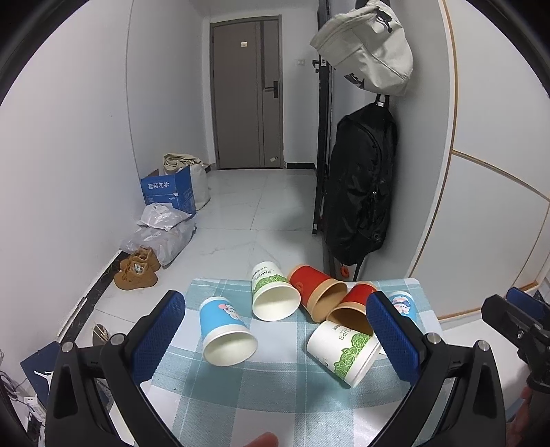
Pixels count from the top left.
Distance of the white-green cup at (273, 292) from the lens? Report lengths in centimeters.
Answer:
30.7 cm
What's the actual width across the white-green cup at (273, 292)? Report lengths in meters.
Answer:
0.064 m
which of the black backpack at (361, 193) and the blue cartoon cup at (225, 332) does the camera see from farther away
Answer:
The black backpack
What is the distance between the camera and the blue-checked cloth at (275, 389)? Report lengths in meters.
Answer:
0.213 m
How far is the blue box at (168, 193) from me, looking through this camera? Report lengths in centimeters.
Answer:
120.6 cm
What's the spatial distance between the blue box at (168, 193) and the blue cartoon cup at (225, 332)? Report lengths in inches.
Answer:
48.2 in
